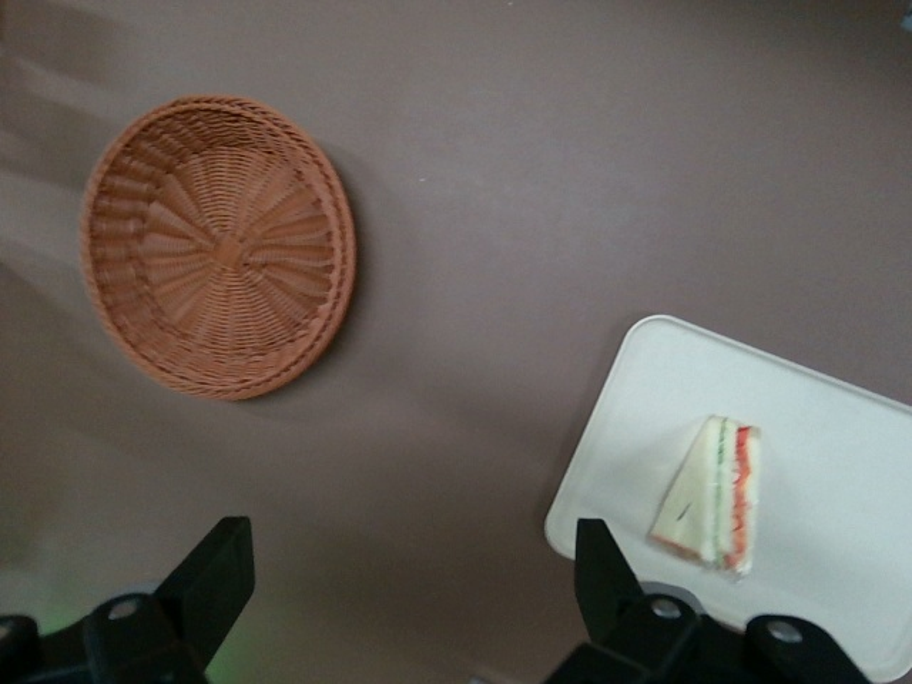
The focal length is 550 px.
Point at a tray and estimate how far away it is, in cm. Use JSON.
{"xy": [825, 429], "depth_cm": 52.7}
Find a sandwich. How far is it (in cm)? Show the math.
Location: (708, 490)
Opposite edges: (677, 474), (756, 507)
Size in pixels = √((756 − 677)² + (507 − 474)²) = 86 px
Physical size ≈ 7.5 cm
Depth = focal length × physical size ÷ size in pixels = 550 × 7.5 ÷ 86 = 48.0 cm
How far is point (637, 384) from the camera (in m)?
0.546
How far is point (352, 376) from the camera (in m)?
0.588
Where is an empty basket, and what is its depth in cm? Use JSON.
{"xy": [214, 242], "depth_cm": 57.6}
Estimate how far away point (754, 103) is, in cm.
50.3
